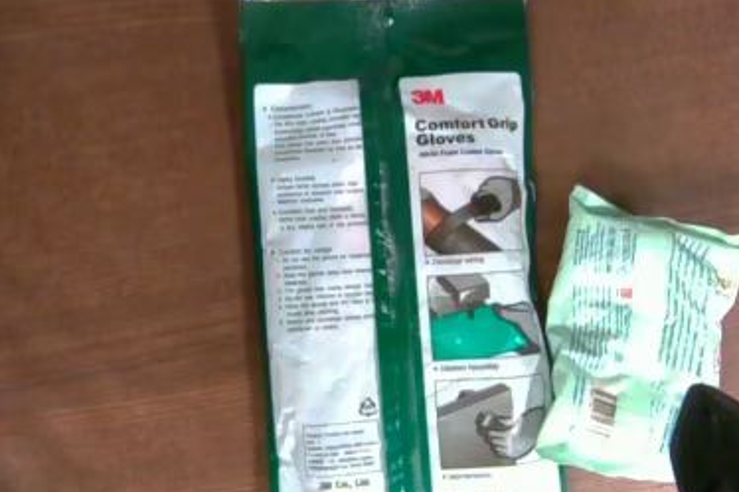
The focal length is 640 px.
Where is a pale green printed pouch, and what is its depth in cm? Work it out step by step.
Pixel: (643, 297)
Opposite edges: (604, 472), (661, 217)
Apparent span = sqrt((661 - 604)^2 + (472 - 217)^2) = 261 px
Actual span: about 11.5 cm
Depth = focal length * actual span / apparent span = 640 * 11.5 / 261 = 28.2 cm
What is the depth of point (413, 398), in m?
0.29
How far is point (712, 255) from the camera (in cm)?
27.0
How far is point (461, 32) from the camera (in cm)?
31.3
